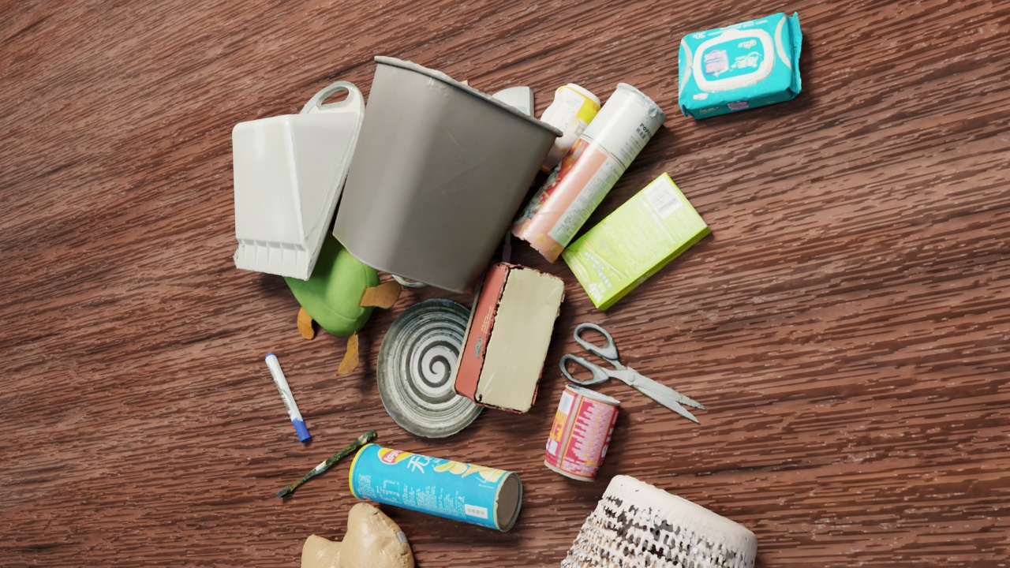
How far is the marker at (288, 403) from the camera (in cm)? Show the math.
Edge pixels: (268, 353), (307, 442)
Physical span across the view ≈ 14.0 cm
Span in the image = √((307 − 268)² + (442 − 353)²) = 97 px
Focal length ≈ 720 px
Distance = focal length × physical span ÷ span in the image = 720 × 14.0 ÷ 97 = 103.9 cm
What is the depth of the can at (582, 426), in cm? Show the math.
Edge pixels: (594, 391), (567, 476)
Physical span across the view ≈ 10.1 cm
Span in the image = √((594 − 567)² + (476 − 391)²) = 89 px
Distance = focal length × physical span ÷ span in the image = 720 × 10.1 ÷ 89 = 81.7 cm
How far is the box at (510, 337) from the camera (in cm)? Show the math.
Edge pixels: (526, 266), (487, 407)
Physical span across the view ≈ 17.2 cm
Span in the image = √((526 − 487)² + (407 − 266)²) = 146 px
Distance = focal length × physical span ÷ span in the image = 720 × 17.2 ÷ 146 = 84.8 cm
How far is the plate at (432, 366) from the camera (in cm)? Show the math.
Edge pixels: (430, 298), (430, 438)
Physical span across the view ≈ 18.2 cm
Span in the image = 438 − 298 = 140 px
Distance = focal length × physical span ÷ span in the image = 720 × 18.2 ÷ 140 = 93.6 cm
